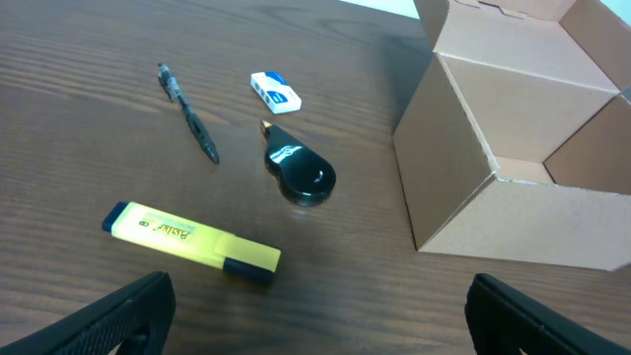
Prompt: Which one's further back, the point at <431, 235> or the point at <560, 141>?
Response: the point at <560, 141>

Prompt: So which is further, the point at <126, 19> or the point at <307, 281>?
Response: the point at <126, 19>

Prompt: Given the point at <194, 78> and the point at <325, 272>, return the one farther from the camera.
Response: the point at <194, 78>

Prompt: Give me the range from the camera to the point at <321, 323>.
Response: roughly 207 millimetres

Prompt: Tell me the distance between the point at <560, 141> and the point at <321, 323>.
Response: roughly 315 millimetres

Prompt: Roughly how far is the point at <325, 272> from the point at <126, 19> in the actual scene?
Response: roughly 369 millimetres

